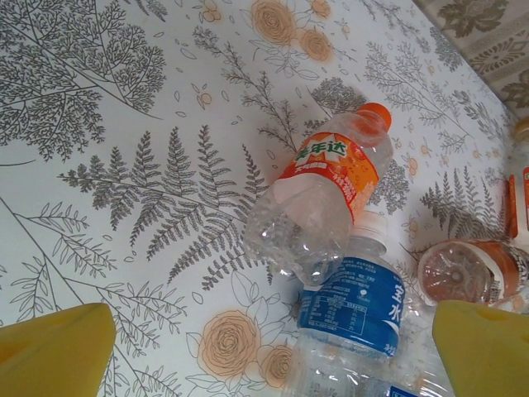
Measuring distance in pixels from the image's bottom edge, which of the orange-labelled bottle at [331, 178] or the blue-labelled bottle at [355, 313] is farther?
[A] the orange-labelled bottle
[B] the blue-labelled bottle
[A]
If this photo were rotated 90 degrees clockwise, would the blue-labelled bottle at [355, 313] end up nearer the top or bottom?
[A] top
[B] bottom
[B]
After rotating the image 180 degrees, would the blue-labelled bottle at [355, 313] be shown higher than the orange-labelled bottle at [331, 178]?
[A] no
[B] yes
[B]
